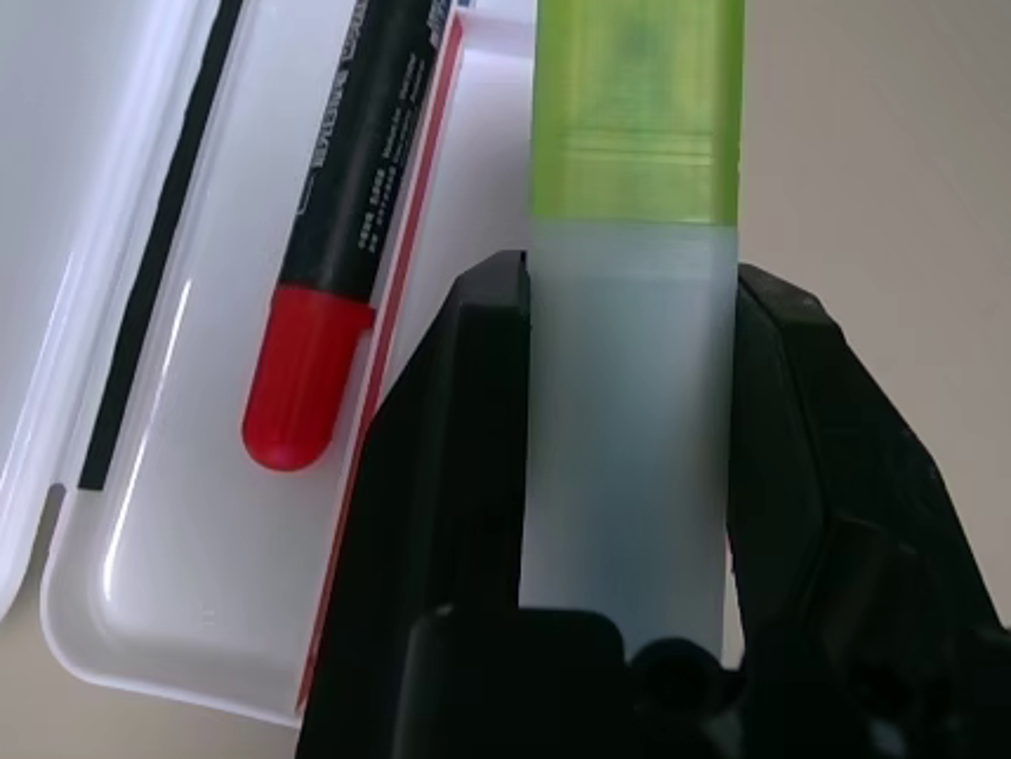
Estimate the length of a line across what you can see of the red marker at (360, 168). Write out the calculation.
Real size ≈ 1.6 cm
Endpoints: (314, 157), (401, 179)
Size in the image = √((401 - 314)² + (179 - 157)²) = 90 px
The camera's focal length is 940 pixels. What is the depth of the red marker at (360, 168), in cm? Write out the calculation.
Distance from the camera = focal length · real size / size in the image = 940 · 1.6 / 90 = 16.7 cm
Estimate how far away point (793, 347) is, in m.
0.097
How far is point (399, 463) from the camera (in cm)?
8.3
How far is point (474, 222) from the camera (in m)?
0.188
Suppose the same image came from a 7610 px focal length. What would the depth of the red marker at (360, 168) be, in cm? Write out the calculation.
Distance from the camera = focal length · real size / size in the image = 7610 · 1.6 / 90 = 135.3 cm
